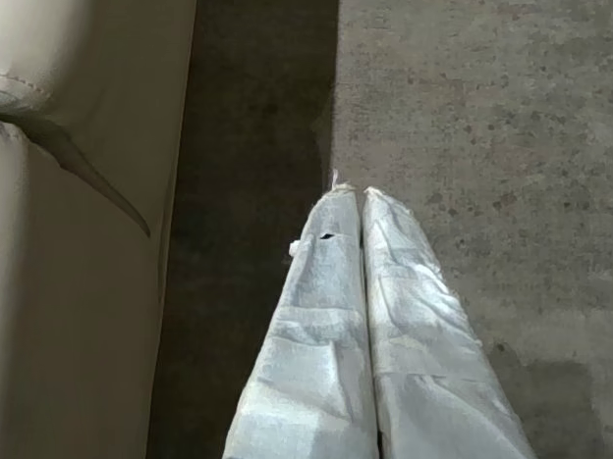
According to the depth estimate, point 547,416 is 62.7 cm from the camera.
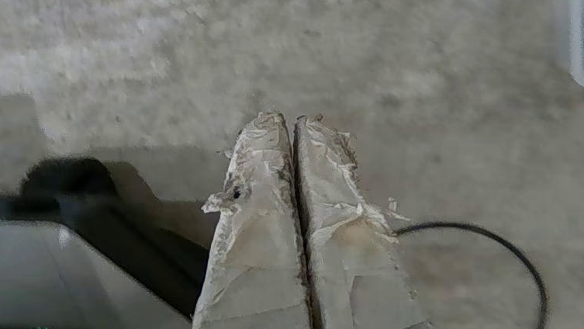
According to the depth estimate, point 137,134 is 61.2 cm from the camera.
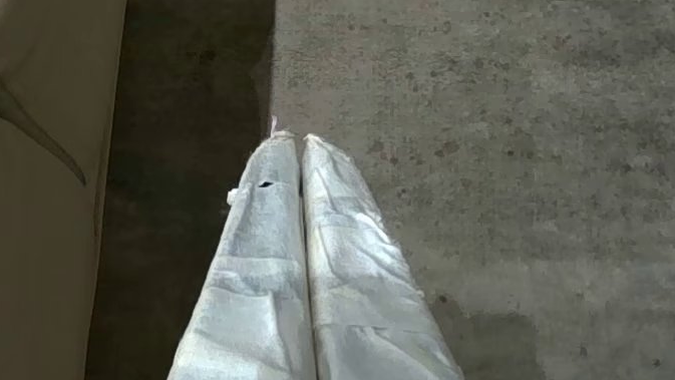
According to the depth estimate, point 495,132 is 71.4 cm from the camera.
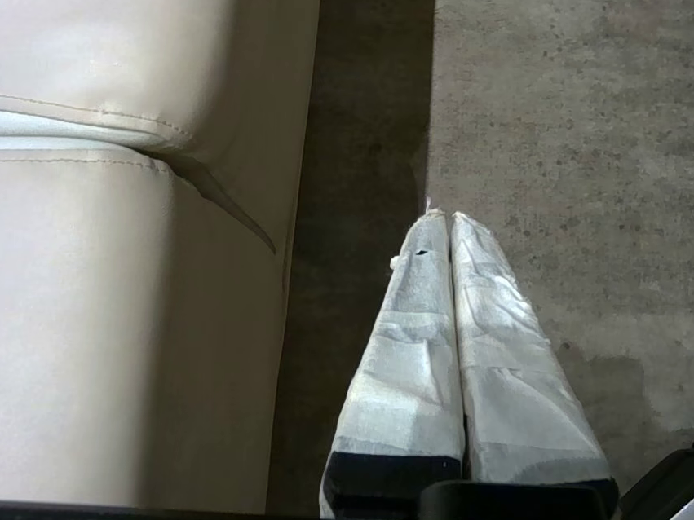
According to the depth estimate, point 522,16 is 72.3 cm from the camera.
